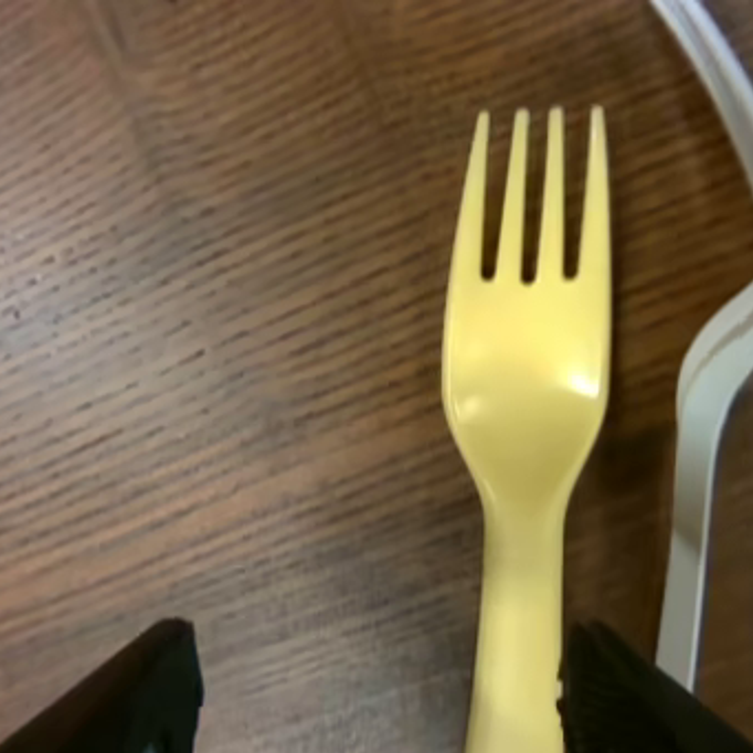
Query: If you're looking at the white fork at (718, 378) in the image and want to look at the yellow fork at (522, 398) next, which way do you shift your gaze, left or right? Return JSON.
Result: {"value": "left"}
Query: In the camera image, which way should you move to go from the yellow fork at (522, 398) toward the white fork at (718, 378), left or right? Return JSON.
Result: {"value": "right"}
